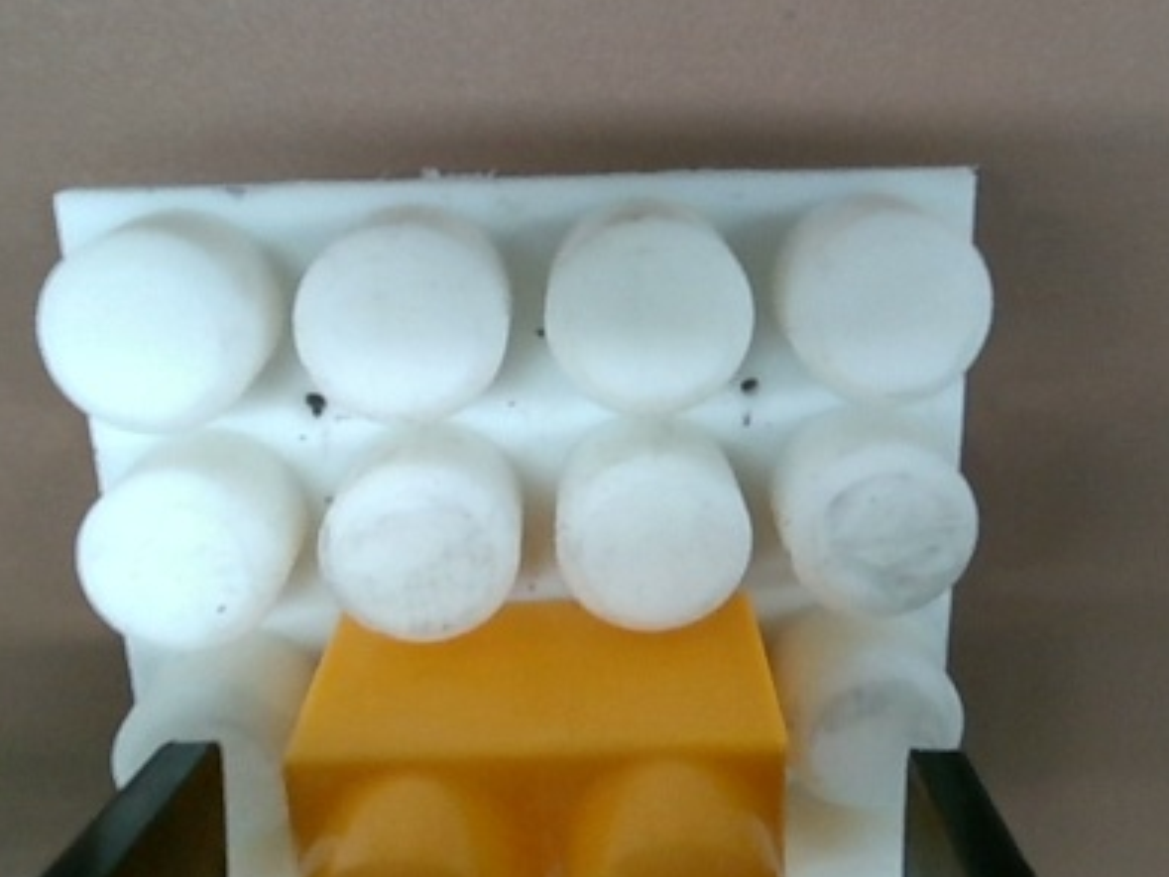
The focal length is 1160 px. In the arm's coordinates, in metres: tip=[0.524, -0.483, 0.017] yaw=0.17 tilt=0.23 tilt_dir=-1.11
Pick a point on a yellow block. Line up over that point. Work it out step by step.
Yellow block: pixel (542, 697)
Where the gripper would land: (570, 772)
Gap right in the image ≈ -0.003 m
Gap up in the image ≈ 0.019 m
Image right, in the arm's axes = (cos(yaw), sin(yaw)) = (cos(0.17), sin(0.17)) = (0.986, 0.169)
Image up, in the arm's axes = (-sin(yaw), cos(yaw)) = (-0.169, 0.986)
Move = gap right · image right + gap up · image up = -0.003 · (0.986, 0.169) + 0.019 · (-0.169, 0.986) = (-0.006, 0.018) m
New position = tip + move = (0.524, -0.483) + (-0.006, 0.018) = (0.518, -0.465) m
Length of the move = √((-0.006)² + 0.018²) = 0.019 m
Lined up before the move (within 0.02 m)? 0.019 < 0.02, so yes
